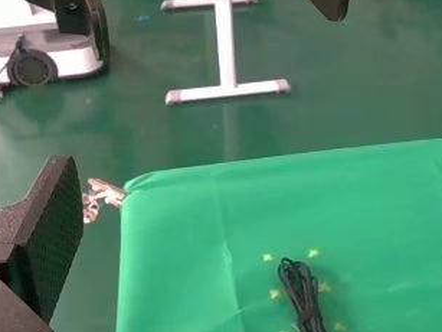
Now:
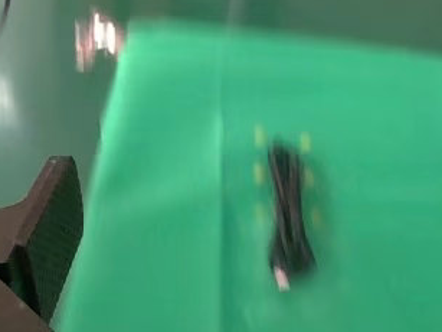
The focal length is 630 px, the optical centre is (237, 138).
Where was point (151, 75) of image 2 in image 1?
[154, 216]
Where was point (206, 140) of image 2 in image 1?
[218, 270]
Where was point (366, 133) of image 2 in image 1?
[371, 228]
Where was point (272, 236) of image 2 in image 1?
out of view
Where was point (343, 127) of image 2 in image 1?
[348, 227]
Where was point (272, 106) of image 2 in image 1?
[276, 222]
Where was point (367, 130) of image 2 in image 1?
[372, 225]
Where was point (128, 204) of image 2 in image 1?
out of view
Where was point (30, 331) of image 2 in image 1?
on the gripper
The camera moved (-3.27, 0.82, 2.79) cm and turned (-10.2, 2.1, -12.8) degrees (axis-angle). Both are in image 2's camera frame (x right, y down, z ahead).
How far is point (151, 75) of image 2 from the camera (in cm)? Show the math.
In image 1: (154, 216)
Lens distortion: small
Without the rotation = (154, 216) rotated by (10.2, -2.1, 12.8) degrees = (128, 82)
Shift in x = 128 - 151 = -23 px
Pixels from centre = 128 - 237 = -109 px
Depth = (focal length * move right - pixels from centre * move ahead) / shift = (630 * (-3.27) - (-109) * 2.79) / (-23) = (-2060.1 - (-304.11)) / (-23) = -1755.99 / (-23) = 76.3 cm
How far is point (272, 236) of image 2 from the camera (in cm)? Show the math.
In image 1: out of view, so can't triangulate
Depth: about 64.4 cm
